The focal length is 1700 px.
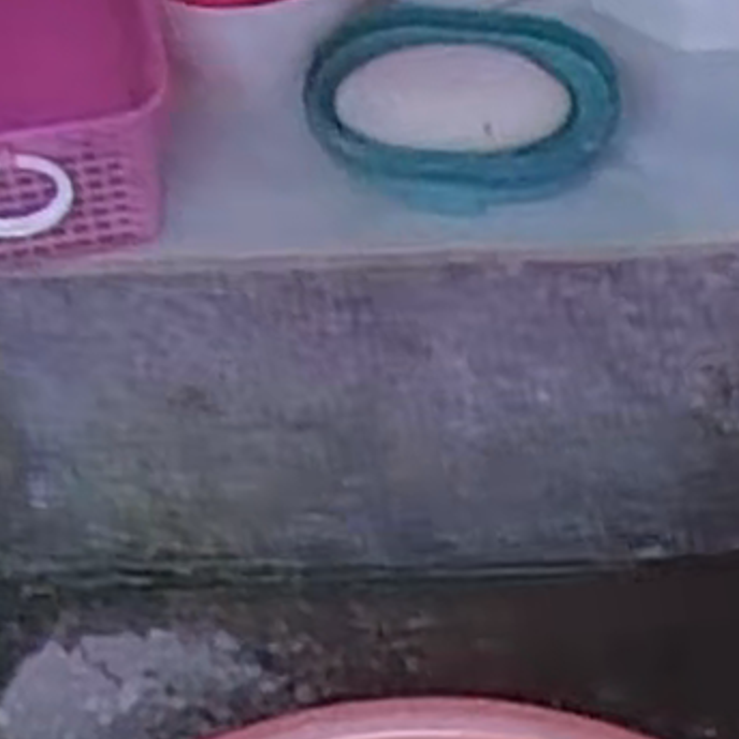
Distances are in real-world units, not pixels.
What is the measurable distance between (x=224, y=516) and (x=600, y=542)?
0.545 ft

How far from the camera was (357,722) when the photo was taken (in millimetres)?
579

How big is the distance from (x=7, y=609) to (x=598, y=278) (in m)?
0.304

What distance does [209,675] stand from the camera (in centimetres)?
73.0

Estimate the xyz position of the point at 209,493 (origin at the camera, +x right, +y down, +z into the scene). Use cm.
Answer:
(-6.8, 5.3, 71.9)

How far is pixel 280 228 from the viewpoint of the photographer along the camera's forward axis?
0.597 meters

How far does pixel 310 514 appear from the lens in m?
0.729

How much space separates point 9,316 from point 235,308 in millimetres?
87

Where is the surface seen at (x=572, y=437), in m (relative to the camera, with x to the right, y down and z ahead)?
(0.084, 0.028, 0.706)

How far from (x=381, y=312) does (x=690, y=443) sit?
0.150 metres

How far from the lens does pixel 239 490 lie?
2.358 feet

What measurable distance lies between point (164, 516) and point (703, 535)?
0.238 m

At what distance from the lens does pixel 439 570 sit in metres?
0.758

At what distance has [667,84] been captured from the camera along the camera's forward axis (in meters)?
0.642

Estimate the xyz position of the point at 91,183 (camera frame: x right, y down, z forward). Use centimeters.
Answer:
(-9.2, -6.1, 56.5)

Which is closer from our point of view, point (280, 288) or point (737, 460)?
point (280, 288)

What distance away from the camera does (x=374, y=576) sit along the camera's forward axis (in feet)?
2.489

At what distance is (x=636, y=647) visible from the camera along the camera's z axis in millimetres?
739

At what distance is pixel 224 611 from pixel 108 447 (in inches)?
4.16
